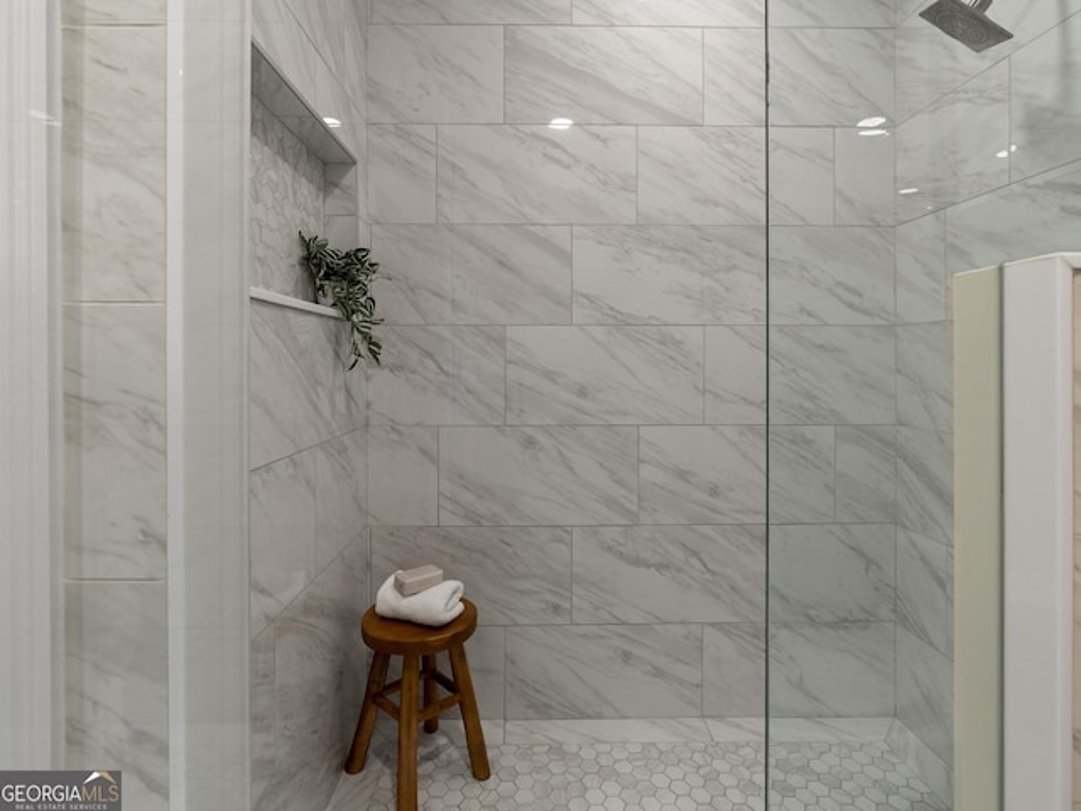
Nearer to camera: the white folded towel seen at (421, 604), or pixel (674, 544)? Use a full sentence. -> Comparing the white folded towel seen at (421, 604) and pixel (674, 544), the smaller distance from the camera belongs to the white folded towel seen at (421, 604).
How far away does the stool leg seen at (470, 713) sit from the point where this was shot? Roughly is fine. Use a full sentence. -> From where the picture was taken, the stool leg seen at (470, 713) is about 1.9 meters away.
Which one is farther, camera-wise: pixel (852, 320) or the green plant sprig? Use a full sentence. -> Of pixel (852, 320) and the green plant sprig, the one sitting further away is the green plant sprig.
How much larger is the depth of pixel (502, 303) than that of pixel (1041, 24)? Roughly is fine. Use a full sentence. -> Pixel (502, 303) is more remote from the camera than pixel (1041, 24) by 1.5 meters.
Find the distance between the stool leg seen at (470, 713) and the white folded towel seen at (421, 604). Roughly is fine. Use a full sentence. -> A straight line from the stool leg seen at (470, 713) to the white folded towel seen at (421, 604) would be 0.3 meters long.
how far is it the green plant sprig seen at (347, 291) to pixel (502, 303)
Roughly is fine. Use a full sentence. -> The estimated distance from pixel (502, 303) to the green plant sprig seen at (347, 291) is 0.5 meters.
